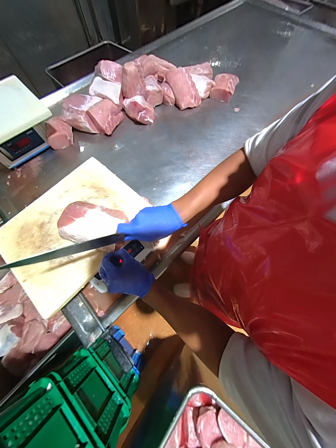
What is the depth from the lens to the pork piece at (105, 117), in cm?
80.3
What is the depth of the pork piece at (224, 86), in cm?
89.8
